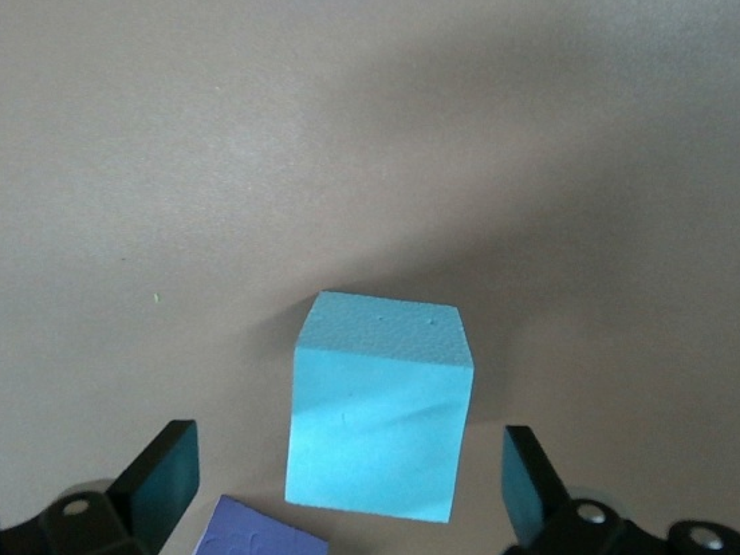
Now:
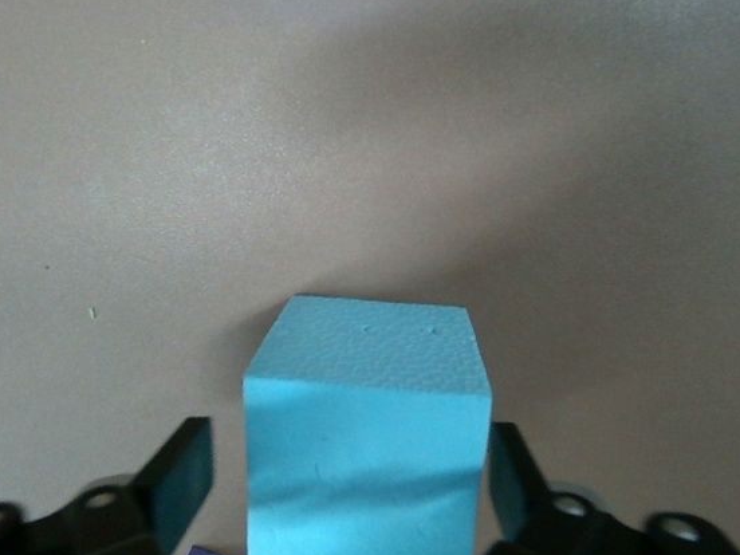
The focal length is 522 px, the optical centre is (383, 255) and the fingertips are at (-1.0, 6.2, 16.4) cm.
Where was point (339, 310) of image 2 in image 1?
[359, 304]
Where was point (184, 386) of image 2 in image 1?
[228, 361]
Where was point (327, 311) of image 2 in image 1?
[350, 304]
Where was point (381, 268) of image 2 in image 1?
[395, 264]
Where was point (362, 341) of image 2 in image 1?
[378, 327]
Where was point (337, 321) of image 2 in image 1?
[358, 311]
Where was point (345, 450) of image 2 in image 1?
[364, 403]
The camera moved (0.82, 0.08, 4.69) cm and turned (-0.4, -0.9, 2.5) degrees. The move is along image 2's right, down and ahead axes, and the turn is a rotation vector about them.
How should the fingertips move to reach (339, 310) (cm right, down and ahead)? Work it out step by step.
In image 1: (359, 304)
Lens distortion: small
Corrected for the turn = (359, 304) rotated by (0.4, 0.9, -2.5) degrees = (369, 301)
Disparity in x = 369 - 339 = 30 px
Pixels from centre = 369 - 383 = -14 px
Depth = (focal length · move right - pixels from centre · move ahead) / disparity = (522 · 0.82 - (-14) · 4.69) / 30 = (428.04 - (-65.66)) / 30 = 493.7 / 30 = 16.5 cm
Right of the camera = (x - centre x) · depth / focal length = (339 - 383) · 16.5 / 522 = -1.4 cm
Down from the camera = (y - centre y) · depth / focal length = (310 - 255) · 16.5 / 522 = 1.7 cm
Offset = (right, down, depth) - fingertips = (-1.4, 1.7, 16.5) - (-1.0, 6.2, 16.4) = (-0.4, -4.5, 0.1) cm
If I closed now, would that point be between the fingertips? no
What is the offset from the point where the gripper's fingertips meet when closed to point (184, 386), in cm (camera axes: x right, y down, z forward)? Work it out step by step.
In image 1: (228, 361)
Lens distortion: small
Corrected for the turn = (228, 361) rotated by (0.4, 0.9, -2.5) degrees = (242, 363)
Disparity in x = 242 - 184 = 58 px
Pixels from centre = 242 - 383 = -141 px
Depth = (focal length · move right - pixels from centre · move ahead) / disparity = (522 · 0.82 - (-141) · 4.69) / 58 = (428.04 - (-661.29)) / 58 = 1089.33 / 58 = 18.8 cm
Right of the camera = (x - centre x) · depth / focal length = (184 - 383) · 18.8 / 522 = -7.2 cm
Down from the camera = (y - centre y) · depth / focal length = (386 - 255) · 18.8 / 522 = 4.7 cm
Offset = (right, down, depth) - fingertips = (-7.2, 4.7, 18.8) - (-1.0, 6.2, 16.4) = (-6.2, -1.5, 2.4) cm
If I closed now, would that point be between the fingertips? no
